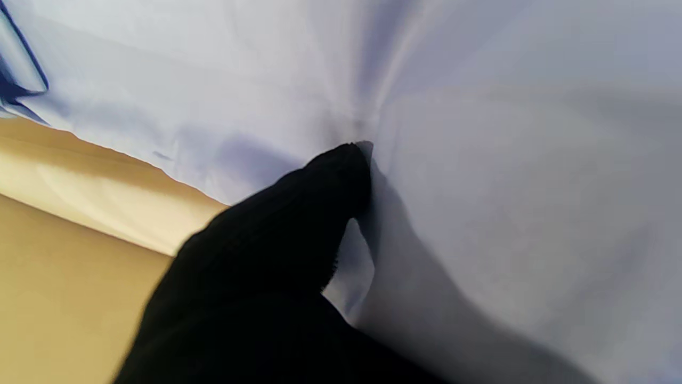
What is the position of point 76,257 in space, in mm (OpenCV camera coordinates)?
(-277, 63, 297)

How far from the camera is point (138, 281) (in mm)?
272

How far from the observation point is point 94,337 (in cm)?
25.0

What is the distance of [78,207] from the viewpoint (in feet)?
1.037

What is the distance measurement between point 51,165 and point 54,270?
12.6 centimetres

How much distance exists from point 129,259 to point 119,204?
58 millimetres

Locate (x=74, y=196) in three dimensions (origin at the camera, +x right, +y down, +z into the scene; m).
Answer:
(-0.296, 0.000, 0.315)

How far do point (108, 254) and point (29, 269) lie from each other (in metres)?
0.092

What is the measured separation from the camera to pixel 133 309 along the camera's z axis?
0.259 m

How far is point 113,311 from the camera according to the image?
0.260 metres

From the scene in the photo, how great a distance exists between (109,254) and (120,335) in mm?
87

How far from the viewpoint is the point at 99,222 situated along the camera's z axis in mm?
308

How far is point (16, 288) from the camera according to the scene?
0.952ft

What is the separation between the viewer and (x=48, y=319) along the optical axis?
267mm

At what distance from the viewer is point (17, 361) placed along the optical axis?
25.3 centimetres

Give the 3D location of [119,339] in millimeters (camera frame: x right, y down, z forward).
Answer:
(-193, 122, 246)
